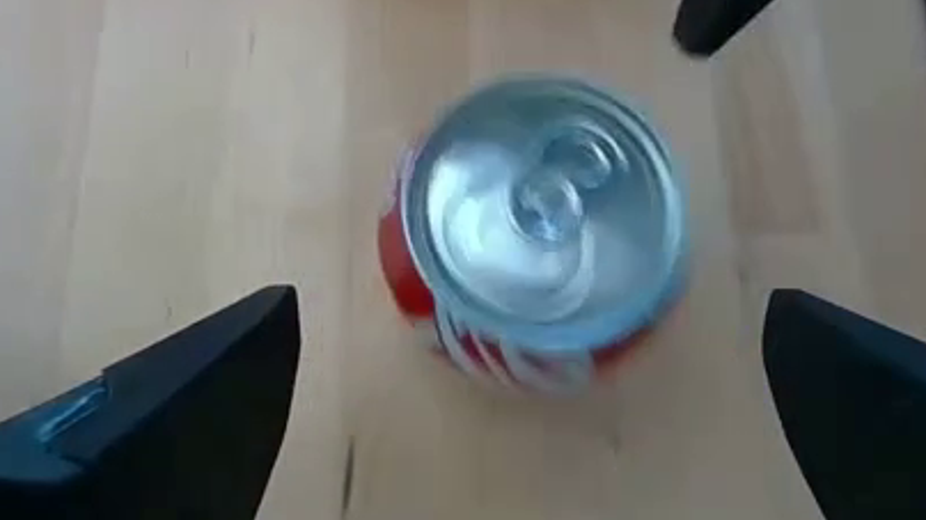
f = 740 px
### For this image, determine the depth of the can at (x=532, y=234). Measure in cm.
13.9 cm

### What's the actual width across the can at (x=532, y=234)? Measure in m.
0.060 m

